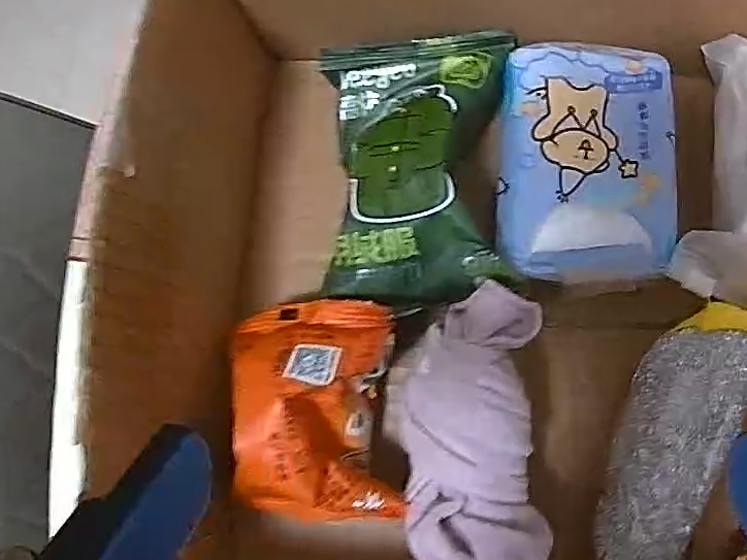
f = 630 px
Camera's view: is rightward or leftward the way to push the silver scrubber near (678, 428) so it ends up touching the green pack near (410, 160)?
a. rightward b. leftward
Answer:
b. leftward
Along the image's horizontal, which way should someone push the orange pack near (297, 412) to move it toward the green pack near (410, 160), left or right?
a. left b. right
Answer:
b. right
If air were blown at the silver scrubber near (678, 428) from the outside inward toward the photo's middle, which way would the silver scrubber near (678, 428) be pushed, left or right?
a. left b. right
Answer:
a. left
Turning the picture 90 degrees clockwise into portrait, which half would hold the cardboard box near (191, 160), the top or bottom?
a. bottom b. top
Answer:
b. top
